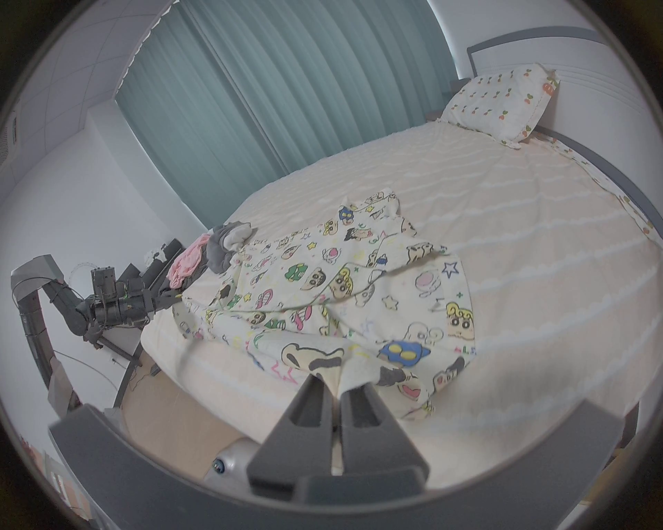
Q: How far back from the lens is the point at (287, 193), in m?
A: I'd estimate 0.903 m.
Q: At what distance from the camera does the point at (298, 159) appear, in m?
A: That's 1.507 m.
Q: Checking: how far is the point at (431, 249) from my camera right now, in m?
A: That's 0.235 m.
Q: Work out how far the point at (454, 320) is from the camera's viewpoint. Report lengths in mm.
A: 176 mm, roughly.
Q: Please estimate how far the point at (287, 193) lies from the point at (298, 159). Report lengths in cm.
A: Estimated: 85.3 cm.
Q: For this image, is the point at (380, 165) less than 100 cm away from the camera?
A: Yes
